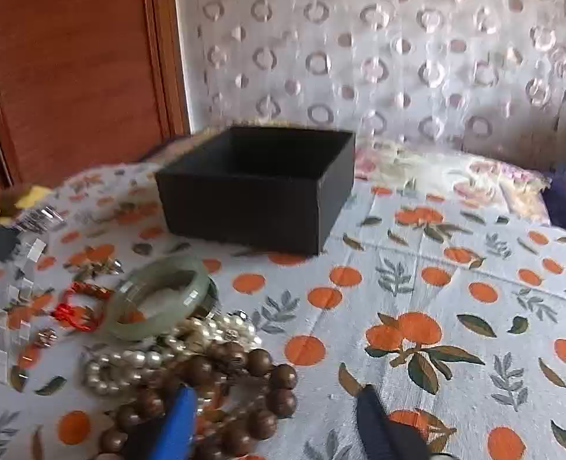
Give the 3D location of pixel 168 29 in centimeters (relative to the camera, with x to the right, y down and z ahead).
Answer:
(-69.8, -131.9, 196.3)

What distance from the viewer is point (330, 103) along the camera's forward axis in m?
2.062

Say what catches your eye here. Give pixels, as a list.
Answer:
- green jade bangle [149, 328]
- red cord charm [69, 313]
- pearl bracelet [126, 366]
- brown wooden bead bracelet [263, 424]

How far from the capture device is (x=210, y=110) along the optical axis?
2321 mm

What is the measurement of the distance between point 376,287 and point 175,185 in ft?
0.516

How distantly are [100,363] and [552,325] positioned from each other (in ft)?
0.921

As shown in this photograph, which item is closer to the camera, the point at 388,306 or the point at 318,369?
the point at 318,369

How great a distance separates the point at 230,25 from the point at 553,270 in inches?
88.70

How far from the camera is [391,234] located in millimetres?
271

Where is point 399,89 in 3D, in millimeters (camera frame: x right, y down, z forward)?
(654, -826, 1875)

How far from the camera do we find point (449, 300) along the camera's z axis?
8.11 inches

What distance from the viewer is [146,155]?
123.8cm

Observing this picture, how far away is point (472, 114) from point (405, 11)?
686mm

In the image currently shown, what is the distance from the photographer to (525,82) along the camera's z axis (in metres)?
1.539

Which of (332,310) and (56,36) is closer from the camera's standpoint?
(332,310)

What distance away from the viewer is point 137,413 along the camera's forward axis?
133 mm

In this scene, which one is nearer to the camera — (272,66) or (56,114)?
(56,114)

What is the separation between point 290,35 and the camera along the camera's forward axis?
191.6 centimetres
